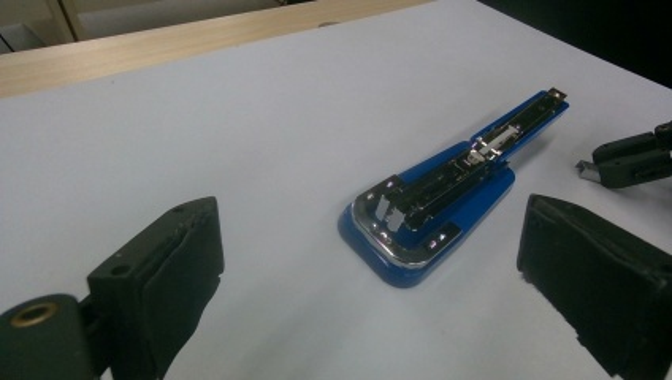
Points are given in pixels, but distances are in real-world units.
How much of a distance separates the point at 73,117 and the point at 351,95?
0.202 m

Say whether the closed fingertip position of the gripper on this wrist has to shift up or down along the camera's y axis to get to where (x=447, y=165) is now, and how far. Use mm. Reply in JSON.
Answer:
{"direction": "up", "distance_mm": 23}

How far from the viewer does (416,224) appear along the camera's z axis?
0.179m

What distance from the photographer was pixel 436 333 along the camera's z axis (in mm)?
169

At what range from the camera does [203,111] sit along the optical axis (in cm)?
25.0

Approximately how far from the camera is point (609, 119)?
13.63 inches

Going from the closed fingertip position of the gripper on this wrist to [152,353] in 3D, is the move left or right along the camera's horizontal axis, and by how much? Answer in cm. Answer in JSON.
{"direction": "left", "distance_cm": 4.5}

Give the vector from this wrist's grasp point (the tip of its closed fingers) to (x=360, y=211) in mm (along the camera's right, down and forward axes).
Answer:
(4, 4, 77)

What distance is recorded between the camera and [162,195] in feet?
0.644

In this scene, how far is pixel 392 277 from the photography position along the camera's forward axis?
17.9 cm

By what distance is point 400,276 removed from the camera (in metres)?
0.178

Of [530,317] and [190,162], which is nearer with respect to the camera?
[530,317]

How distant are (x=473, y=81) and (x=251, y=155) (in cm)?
24.8

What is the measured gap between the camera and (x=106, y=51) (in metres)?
0.318

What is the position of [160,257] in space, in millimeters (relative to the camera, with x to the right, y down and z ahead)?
(-35, 13, 68)

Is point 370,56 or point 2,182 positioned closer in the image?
point 2,182

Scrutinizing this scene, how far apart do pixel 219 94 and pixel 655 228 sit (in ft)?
1.108

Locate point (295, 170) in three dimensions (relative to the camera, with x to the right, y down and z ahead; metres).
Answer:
(-0.027, -0.013, 0.227)

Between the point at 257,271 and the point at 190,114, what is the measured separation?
0.442 ft

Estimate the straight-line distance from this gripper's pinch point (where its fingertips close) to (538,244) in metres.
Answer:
0.051

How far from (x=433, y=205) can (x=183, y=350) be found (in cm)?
14.0

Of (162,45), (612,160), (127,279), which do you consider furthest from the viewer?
(162,45)

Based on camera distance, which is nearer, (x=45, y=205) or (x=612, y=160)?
(x=45, y=205)

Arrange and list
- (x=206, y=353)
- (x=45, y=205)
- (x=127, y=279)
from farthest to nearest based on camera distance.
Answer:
(x=45, y=205), (x=206, y=353), (x=127, y=279)

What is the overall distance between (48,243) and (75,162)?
0.185 feet

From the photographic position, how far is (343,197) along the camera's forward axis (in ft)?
0.715

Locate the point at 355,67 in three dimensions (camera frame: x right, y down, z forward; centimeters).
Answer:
(1.9, -11.9, 33.1)
